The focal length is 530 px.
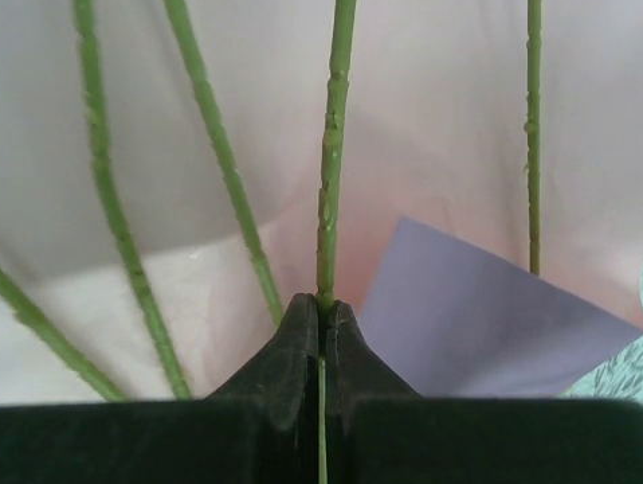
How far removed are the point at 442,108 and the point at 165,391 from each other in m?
0.144

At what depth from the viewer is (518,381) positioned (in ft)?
0.933

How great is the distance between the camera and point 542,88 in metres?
0.234

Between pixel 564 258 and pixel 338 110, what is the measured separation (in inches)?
7.02

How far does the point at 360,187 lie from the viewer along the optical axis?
191mm

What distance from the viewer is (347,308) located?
0.134m

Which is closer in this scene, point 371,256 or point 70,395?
point 70,395

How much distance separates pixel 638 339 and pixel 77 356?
0.363 m

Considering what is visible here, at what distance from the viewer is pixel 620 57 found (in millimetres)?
262

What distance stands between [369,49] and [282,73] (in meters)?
0.034

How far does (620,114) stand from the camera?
278mm

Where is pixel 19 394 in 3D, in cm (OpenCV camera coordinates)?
(-8.5, 4.3, 14.6)

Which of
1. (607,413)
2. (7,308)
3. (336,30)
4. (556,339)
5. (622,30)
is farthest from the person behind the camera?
(556,339)

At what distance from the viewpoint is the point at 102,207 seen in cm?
14.3

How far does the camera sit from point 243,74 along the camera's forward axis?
15.4 centimetres

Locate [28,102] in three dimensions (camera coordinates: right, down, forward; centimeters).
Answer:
(-7.1, -3.4, 12.6)

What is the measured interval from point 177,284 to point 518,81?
0.164 meters

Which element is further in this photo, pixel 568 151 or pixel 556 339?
pixel 556 339

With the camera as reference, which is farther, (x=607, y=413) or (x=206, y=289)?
(x=206, y=289)

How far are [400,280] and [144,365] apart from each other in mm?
105

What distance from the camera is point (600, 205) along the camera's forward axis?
294mm

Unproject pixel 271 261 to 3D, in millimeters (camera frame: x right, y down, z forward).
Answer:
(-17, 7, 180)

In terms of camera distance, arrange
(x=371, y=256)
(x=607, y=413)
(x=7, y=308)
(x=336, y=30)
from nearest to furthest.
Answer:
(x=607, y=413), (x=7, y=308), (x=336, y=30), (x=371, y=256)
